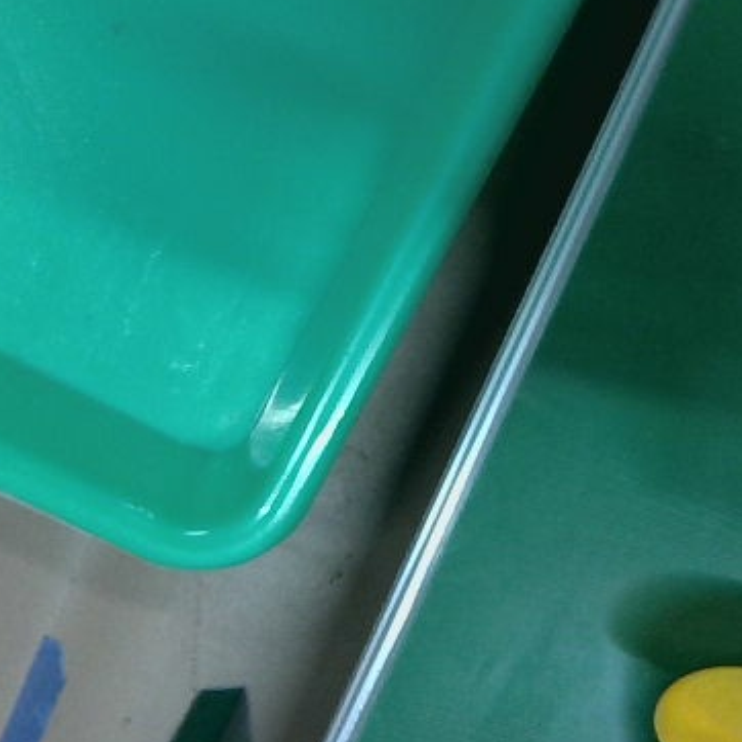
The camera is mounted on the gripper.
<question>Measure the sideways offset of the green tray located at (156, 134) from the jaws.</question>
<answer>left by 8.4 cm</answer>
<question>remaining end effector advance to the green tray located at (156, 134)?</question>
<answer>7.5 cm</answer>
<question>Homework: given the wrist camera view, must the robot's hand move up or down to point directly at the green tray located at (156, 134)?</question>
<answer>up</answer>
